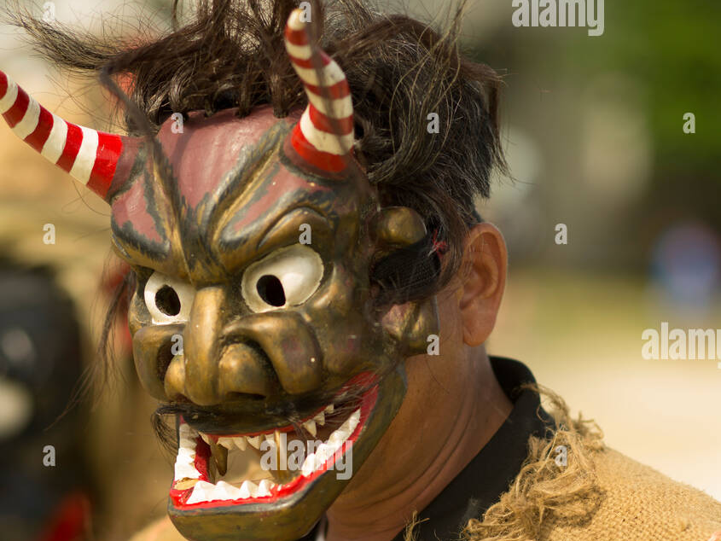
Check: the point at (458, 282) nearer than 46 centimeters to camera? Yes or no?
No
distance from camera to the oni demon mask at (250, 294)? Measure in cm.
92.0 centimeters
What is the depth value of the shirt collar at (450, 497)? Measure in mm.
984 millimeters
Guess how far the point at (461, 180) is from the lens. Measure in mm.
964 millimeters
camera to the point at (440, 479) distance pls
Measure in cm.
99.6 centimeters
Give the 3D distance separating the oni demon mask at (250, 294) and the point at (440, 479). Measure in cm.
15.8 centimeters
